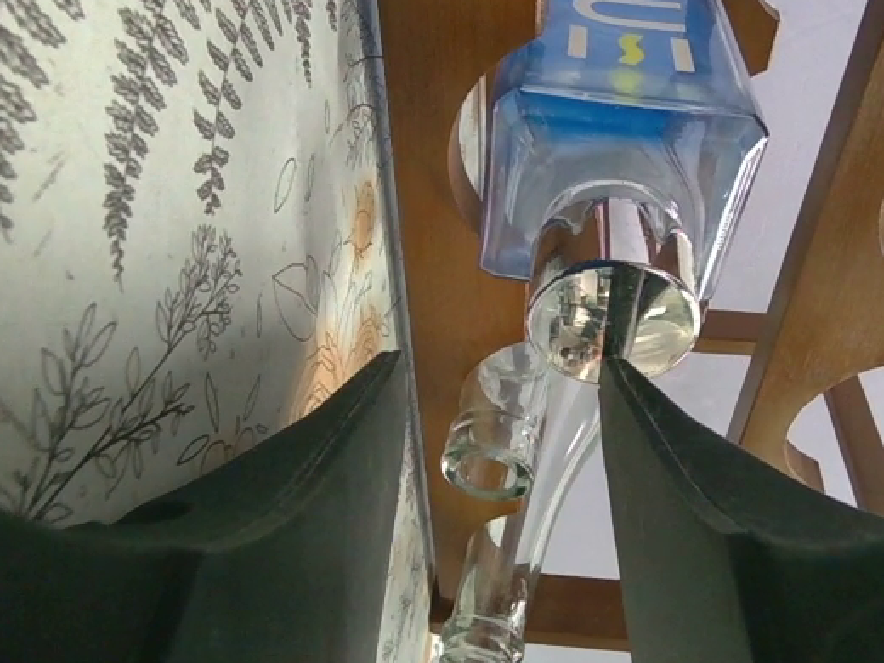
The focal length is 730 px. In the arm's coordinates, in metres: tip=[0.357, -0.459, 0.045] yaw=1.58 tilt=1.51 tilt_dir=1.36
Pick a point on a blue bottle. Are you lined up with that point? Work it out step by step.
Blue bottle: at (626, 124)
Spot straight below the gripper: (312, 356)
Gap right in the picture ≈ 0.045 m
Gap up in the picture ≈ 0.024 m
Picture right, in the arm's axes = (cos(yaw), sin(yaw)) = (cos(1.58), sin(1.58)) = (-0.009, 1.000)
Picture up, in the arm's axes = (-sin(yaw), cos(yaw)) = (-1.000, -0.009)
Move = gap right × picture right + gap up × picture up = 0.045 × (-0.009, 1.000) + 0.024 × (-1.000, -0.009) = (-0.024, 0.045) m
Target = tip + move = (0.357, -0.459) + (-0.024, 0.045) = (0.333, -0.414) m
Length of the move = √((-0.024)² + 0.045²) = 0.051 m
Lined up (within 0.02 m)? 0.051 ≥ 0.02, so no
